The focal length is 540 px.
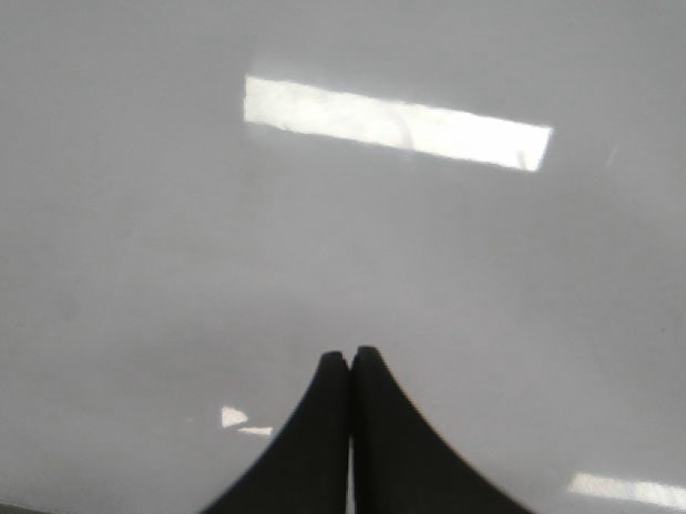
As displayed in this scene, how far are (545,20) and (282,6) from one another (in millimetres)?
109

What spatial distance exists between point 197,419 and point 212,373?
0.049 ft

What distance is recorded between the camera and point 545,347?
0.194m

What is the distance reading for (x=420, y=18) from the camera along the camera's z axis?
0.220 m

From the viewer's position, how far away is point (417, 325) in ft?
0.631

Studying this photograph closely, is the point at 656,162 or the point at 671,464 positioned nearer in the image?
the point at 671,464

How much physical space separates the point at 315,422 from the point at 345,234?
4.62 inches

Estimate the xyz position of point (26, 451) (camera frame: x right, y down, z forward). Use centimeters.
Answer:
(-10.1, 6.2, 17.8)

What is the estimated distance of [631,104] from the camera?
0.715 ft

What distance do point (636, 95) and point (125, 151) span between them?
201mm

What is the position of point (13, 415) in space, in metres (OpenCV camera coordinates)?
(-0.107, 0.051, 0.180)

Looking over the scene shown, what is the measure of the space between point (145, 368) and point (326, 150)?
0.100m

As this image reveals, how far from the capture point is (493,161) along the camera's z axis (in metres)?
0.208

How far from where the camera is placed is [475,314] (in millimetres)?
195

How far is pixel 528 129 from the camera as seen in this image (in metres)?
0.212

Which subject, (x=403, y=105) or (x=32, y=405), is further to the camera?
(x=403, y=105)

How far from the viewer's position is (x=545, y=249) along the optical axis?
0.201m

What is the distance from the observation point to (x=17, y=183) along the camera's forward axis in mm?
194

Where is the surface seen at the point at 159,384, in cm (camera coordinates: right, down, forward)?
(-6.1, 4.2, 18.3)

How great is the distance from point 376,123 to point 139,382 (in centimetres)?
12.6
